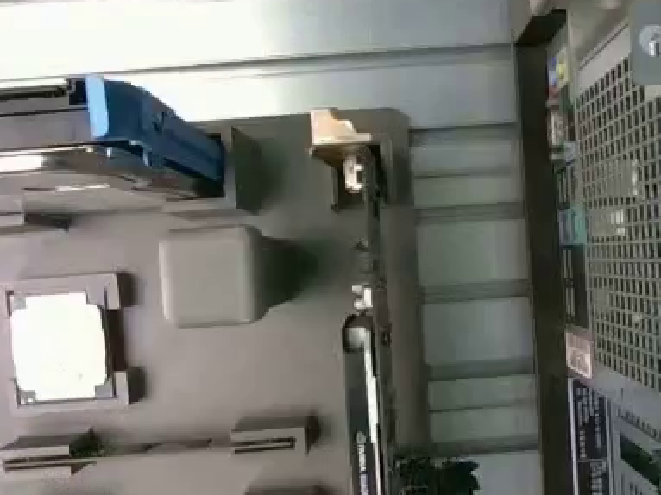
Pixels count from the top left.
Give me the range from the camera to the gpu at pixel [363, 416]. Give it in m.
Around 0.261 meters
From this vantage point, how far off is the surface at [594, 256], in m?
Around 0.265 meters
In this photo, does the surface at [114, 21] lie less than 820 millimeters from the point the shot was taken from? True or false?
True
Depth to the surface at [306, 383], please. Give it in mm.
Around 338 millimeters
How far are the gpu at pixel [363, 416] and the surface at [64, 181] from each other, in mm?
Around 134 millimeters
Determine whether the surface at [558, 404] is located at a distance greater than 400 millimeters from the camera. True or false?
False
